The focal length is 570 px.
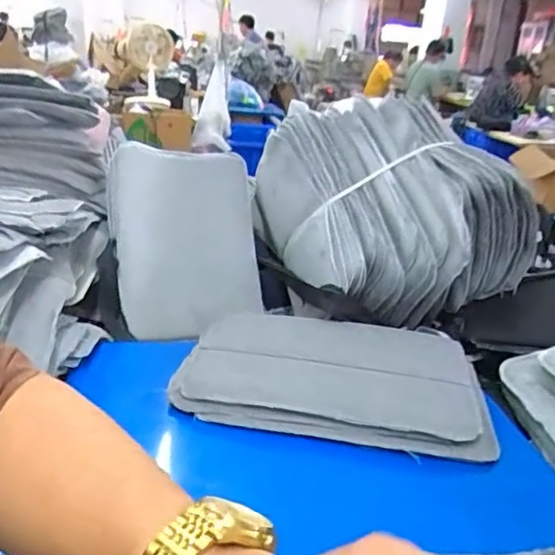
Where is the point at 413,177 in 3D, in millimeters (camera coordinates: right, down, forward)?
(221, -162, 924)

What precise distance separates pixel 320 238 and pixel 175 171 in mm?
310

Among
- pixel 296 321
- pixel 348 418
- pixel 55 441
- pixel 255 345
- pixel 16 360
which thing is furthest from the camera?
pixel 296 321

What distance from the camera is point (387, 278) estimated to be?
873 millimetres

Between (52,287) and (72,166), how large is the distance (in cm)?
42.4

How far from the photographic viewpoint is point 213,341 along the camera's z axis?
778 mm

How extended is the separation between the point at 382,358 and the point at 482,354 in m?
0.199

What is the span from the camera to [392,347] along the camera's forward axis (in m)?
0.801

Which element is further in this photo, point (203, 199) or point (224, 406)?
point (203, 199)

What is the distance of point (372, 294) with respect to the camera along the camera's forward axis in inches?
34.78

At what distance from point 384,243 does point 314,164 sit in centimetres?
19.7

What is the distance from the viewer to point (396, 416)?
645mm

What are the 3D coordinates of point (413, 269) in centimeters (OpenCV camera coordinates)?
(21.1, -1.3, 88.3)

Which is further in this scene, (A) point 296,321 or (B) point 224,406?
(A) point 296,321

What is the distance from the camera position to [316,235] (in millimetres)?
928

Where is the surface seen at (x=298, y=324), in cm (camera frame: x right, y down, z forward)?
(3.1, 7.1, 85.9)

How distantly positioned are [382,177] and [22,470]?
743 mm

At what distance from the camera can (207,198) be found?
1013mm

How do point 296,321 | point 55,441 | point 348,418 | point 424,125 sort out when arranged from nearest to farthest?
point 55,441, point 348,418, point 296,321, point 424,125

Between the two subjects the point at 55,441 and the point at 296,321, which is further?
the point at 296,321

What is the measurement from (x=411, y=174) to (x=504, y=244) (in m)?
0.191

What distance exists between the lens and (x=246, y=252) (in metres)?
1.006

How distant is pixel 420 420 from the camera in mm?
639
